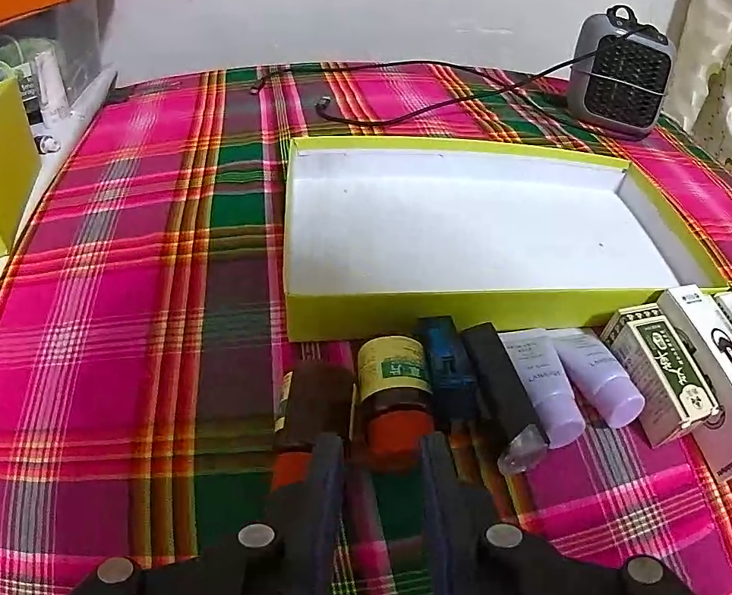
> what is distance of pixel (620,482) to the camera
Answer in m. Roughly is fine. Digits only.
0.19
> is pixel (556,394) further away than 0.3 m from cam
no
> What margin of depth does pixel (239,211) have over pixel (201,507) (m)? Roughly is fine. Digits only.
0.13
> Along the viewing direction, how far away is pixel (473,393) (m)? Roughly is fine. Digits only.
0.18
